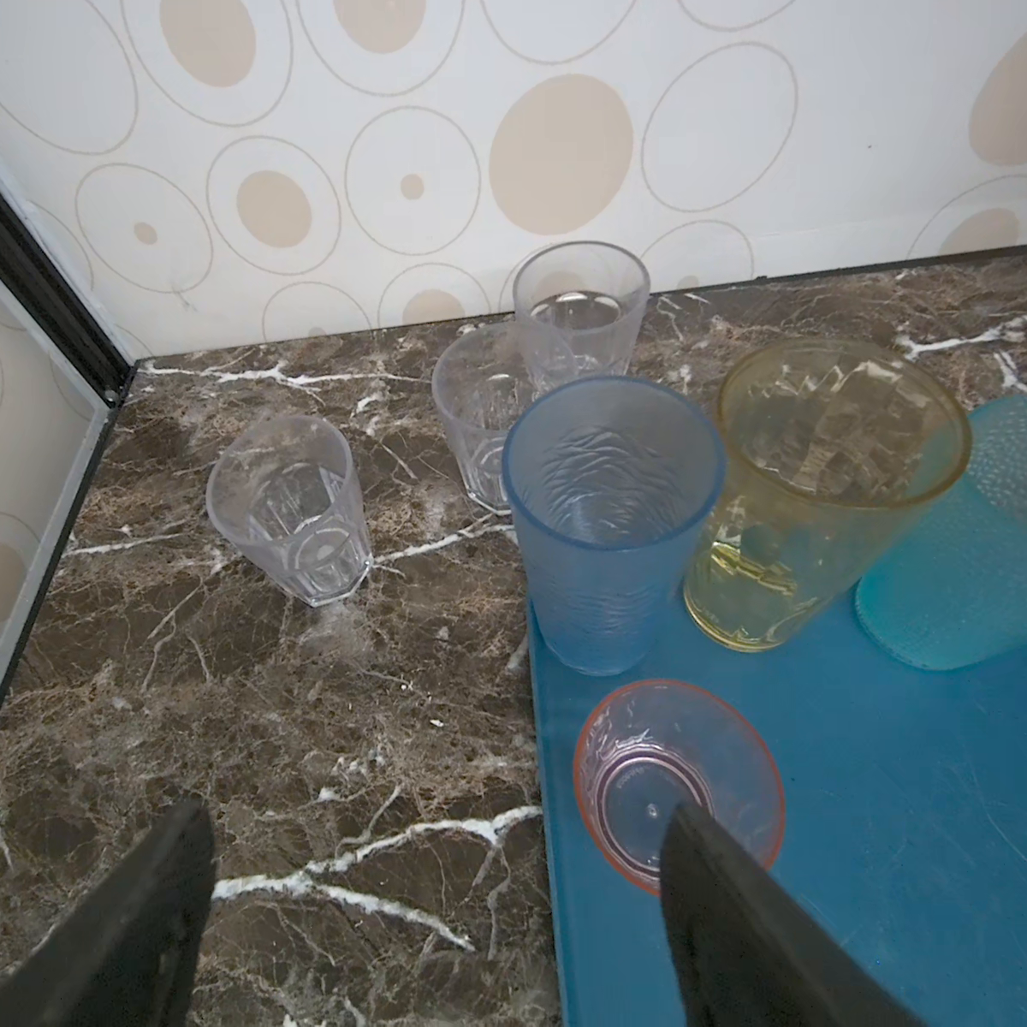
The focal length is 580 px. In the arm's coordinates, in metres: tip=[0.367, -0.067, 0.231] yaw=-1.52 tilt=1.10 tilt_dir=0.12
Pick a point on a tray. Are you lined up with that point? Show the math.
Tray: pixel (1001, 857)
Going straight down, the gripper lands at: (496, 921)
Offset right in the picture ≈ 0.222 m
Offset up in the picture ≈ 0.017 m
Picture right, in the arm's axes = (cos(yaw), sin(yaw)) = (cos(-1.52), sin(-1.52)) = (0.051, -0.999)
Picture up, in the arm's axes = (-sin(yaw), cos(yaw)) = (0.999, 0.051)
Move = offset right * picture right + offset up * picture up = 0.222 * (0.051, -0.999) + 0.017 * (0.999, 0.051) = (0.028, -0.221) m
Goal = tip + move = (0.367, -0.067) + (0.028, -0.221) = (0.395, -0.288) m
Distance to move = sqrt(0.028^2 + (-0.221)^2) = 0.223 m
Lined up (within 0.02 m)? 0.223 >= 0.02, so no
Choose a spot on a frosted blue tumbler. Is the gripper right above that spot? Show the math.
Frosted blue tumbler: pixel (614, 454)
Going straight down, the gripper lands at: (496, 921)
Offset right in the picture ≈ 0.071 m
Offset up in the picture ≈ 0.156 m
Picture right, in the arm's axes = (cos(yaw), sin(yaw)) = (cos(-1.52), sin(-1.52)) = (0.051, -0.999)
Picture up, in the arm's axes = (-sin(yaw), cos(yaw)) = (0.999, 0.051)
Move = offset right * picture right + offset up * picture up = 0.071 * (0.051, -0.999) + 0.156 * (0.999, 0.051) = (0.159, -0.063) m
Goal = tip + move = (0.367, -0.067) + (0.159, -0.063) = (0.526, -0.130) m
Distance to move = sqrt(0.159^2 + (-0.063)^2) = 0.171 m
Lined up (within 0.02 m)? 0.171 >= 0.02, so no
